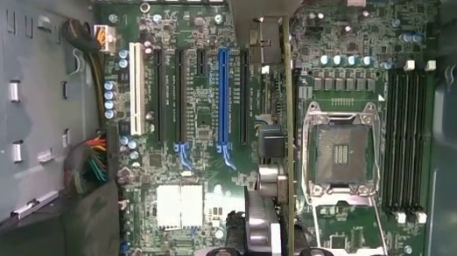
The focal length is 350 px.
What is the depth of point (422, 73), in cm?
32.8
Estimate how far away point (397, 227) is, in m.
0.348
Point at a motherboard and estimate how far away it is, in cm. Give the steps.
Position in the image: (191, 103)
Edge pixels: (111, 126), (430, 125)
Apparent size = sqrt((430 - 111)**2 + (126 - 125)**2) = 319 px
True size ~ 31.2 cm
Depth = focal length * true size / apparent size = 350 * 31.2 / 319 = 34.2 cm
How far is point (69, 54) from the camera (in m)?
0.281
